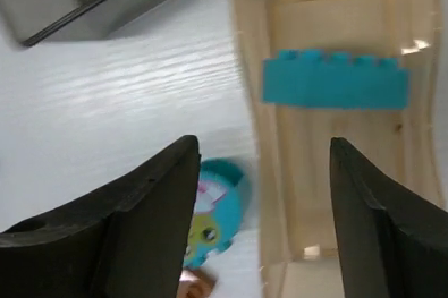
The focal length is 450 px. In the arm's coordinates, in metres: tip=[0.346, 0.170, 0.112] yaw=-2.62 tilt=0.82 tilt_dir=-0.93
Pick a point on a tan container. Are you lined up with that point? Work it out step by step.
Tan container: at (364, 0)
Spot straight below the gripper: (291, 116)
Offset right in the picture ≈ 0.038 m
Offset up in the picture ≈ 0.061 m
Picture right, in the arm's axes = (cos(yaw), sin(yaw)) = (cos(-2.62), sin(-2.62)) = (-0.867, -0.498)
Picture up, in the arm's axes = (-sin(yaw), cos(yaw)) = (0.498, -0.867)
Move = offset right * picture right + offset up * picture up = 0.038 * (-0.867, -0.498) + 0.061 * (0.498, -0.867) = (-0.003, -0.072) m
Target = tip + move = (0.346, 0.170) + (-0.003, -0.072) = (0.343, 0.098) m
Distance to move = sqrt((-0.003)^2 + (-0.072)^2) = 0.072 m
Lined up (within 0.02 m)? 0.072 >= 0.02, so no
